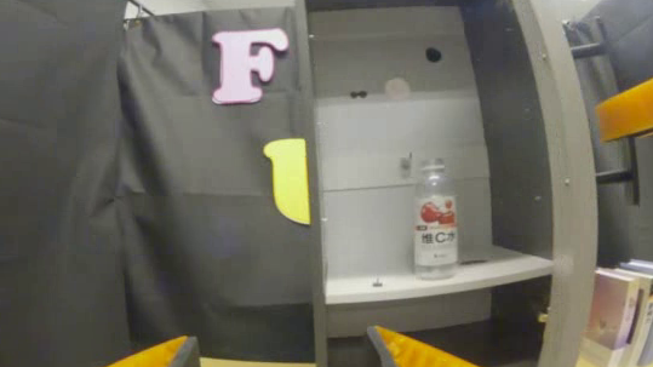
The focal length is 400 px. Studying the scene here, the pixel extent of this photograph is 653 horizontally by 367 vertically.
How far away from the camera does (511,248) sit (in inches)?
26.15

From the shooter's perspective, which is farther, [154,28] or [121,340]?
[154,28]

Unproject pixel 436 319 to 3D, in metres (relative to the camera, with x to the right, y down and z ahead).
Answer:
(0.237, 0.326, 0.751)

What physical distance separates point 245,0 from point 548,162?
3.430 meters

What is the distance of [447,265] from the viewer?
1.825 ft

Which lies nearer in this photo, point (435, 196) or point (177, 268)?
point (435, 196)

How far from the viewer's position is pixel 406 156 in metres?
0.780

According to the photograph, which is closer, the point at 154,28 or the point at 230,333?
the point at 230,333

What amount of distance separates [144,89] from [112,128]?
0.639ft

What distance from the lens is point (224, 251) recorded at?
1.045 meters

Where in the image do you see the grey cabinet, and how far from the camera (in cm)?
(397, 128), 78.4 cm

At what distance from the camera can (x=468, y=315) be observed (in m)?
0.753

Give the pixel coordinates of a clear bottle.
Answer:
[435,221]

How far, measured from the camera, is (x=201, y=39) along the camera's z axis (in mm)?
1286

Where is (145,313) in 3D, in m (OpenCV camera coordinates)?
(-0.516, 0.459, 1.011)

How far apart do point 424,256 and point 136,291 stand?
0.869 metres

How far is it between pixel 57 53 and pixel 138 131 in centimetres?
38.7

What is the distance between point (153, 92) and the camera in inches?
46.13

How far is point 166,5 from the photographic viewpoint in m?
2.291
